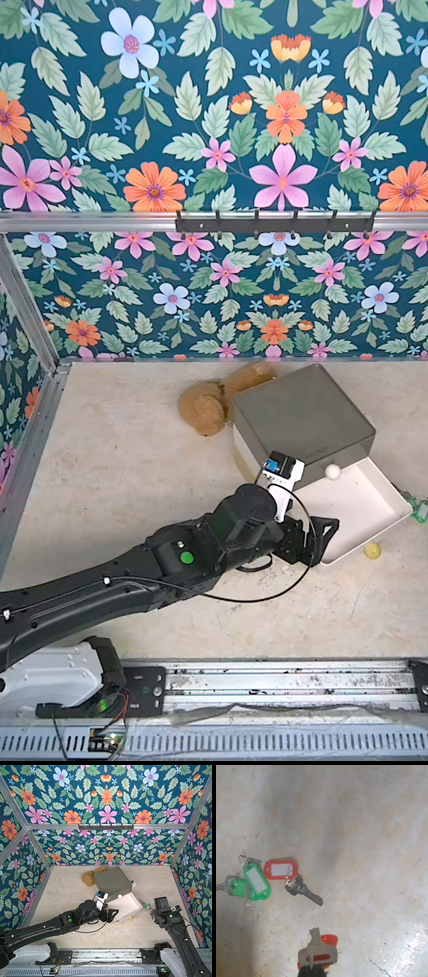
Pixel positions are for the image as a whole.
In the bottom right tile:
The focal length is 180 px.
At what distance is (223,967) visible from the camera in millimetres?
260

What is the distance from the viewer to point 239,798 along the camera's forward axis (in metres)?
0.23

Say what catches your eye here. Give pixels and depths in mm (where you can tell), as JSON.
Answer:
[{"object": "red oval plastic tag", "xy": [328, 939]}, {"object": "silver metal key", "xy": [315, 948]}, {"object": "beige marbled worktop", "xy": [403, 828], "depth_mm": 190}]

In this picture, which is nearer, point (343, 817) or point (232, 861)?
point (343, 817)

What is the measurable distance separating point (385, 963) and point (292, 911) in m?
0.12

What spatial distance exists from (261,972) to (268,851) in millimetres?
158

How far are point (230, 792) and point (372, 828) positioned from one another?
0.19 m

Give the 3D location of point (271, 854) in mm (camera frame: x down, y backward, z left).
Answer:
(-20, -225, 64)

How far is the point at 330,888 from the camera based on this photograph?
0.690 feet

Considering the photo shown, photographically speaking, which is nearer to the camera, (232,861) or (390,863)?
(390,863)

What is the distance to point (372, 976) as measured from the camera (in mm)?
207

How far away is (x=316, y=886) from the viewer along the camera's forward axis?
0.702 ft

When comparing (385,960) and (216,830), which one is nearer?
(385,960)

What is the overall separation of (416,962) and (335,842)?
0.14m

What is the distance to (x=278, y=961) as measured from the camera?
9.24 inches

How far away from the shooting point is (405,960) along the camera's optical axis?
0.649ft

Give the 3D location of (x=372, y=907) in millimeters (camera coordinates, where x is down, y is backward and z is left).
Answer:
(38, -201, -54)

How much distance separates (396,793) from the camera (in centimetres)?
18.9
